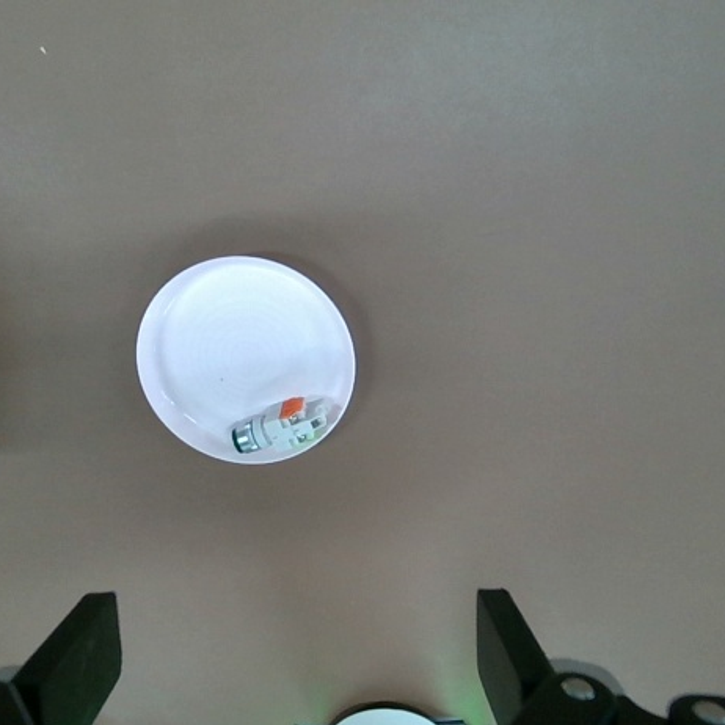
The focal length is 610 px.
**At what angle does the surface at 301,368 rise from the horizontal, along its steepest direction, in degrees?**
2 deg

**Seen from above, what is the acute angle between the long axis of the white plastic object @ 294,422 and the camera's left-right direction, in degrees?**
14 deg

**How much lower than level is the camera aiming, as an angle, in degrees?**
70 deg

